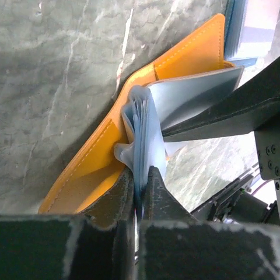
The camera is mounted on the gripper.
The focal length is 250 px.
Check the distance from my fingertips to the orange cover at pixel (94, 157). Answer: Something like 3.0 cm.
